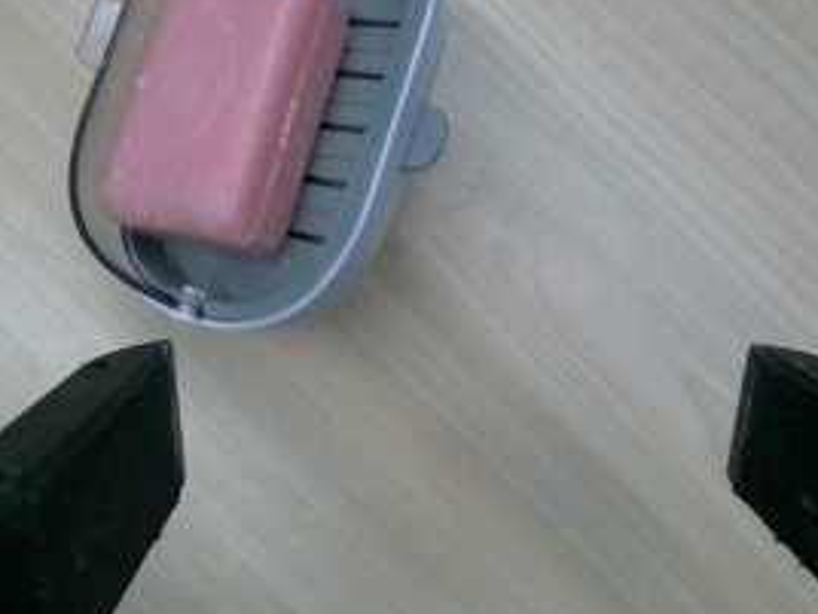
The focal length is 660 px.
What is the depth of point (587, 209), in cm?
23.4
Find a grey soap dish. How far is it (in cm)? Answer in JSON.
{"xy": [227, 291], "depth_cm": 18.7}
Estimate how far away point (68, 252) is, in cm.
22.5
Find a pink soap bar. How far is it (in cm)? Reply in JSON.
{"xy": [212, 142], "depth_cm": 16.7}
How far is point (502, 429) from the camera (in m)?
0.228
